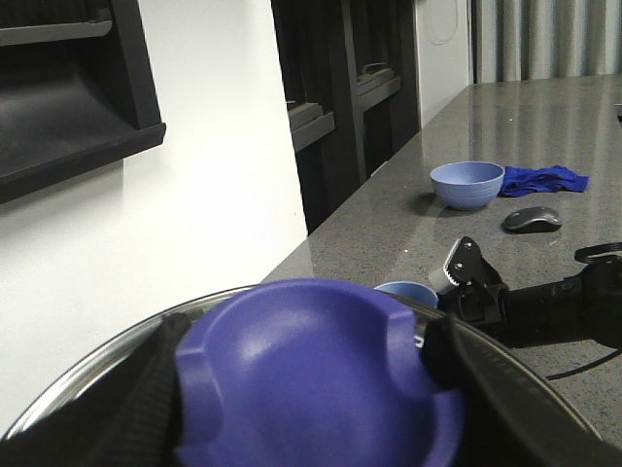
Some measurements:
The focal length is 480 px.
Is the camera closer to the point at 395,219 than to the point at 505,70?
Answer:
yes
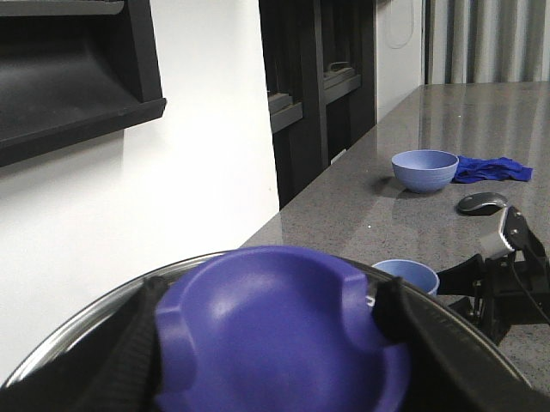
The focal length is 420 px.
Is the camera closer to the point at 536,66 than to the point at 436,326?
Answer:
no
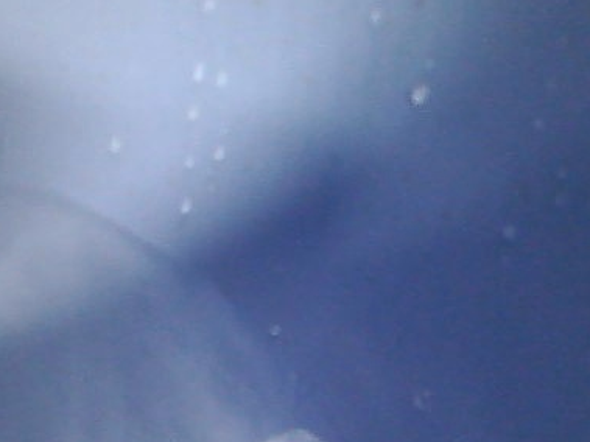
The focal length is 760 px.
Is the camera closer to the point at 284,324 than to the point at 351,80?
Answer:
no
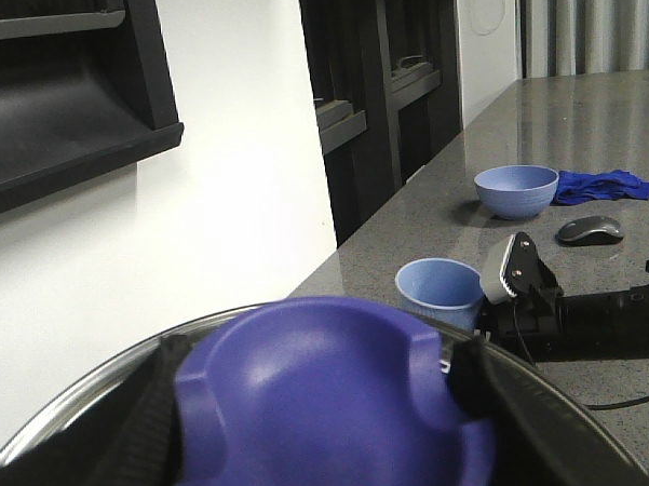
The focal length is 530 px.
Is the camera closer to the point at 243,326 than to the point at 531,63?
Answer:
yes
